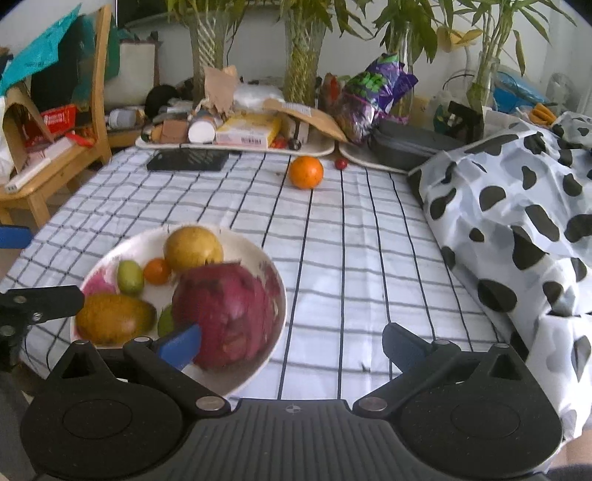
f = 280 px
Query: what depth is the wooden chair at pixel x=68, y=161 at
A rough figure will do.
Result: Looks like 0.59 metres.
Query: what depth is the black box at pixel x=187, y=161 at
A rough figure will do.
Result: Looks like 0.45 metres.
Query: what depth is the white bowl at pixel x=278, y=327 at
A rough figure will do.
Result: Looks like 0.21 metres.
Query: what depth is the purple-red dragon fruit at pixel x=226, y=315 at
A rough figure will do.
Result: Looks like 0.17 metres.
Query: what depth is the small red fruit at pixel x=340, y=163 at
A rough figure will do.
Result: Looks like 0.46 metres.
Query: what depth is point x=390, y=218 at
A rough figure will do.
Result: Looks like 0.38 metres.
